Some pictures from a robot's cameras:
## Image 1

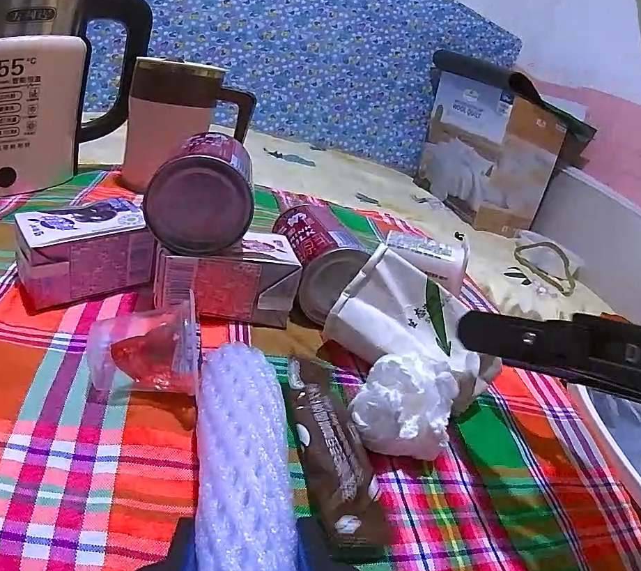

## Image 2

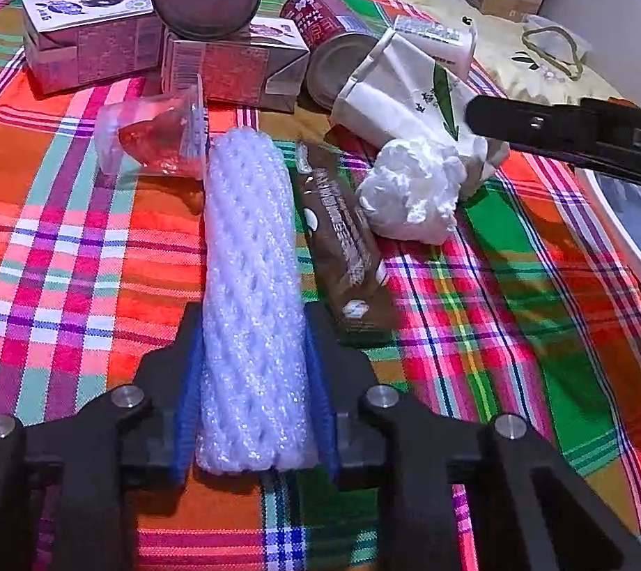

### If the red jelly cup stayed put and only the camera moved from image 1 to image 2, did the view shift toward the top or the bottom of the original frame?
The bottom

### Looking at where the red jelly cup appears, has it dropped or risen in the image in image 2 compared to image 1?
Risen

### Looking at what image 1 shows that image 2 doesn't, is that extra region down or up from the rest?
Up

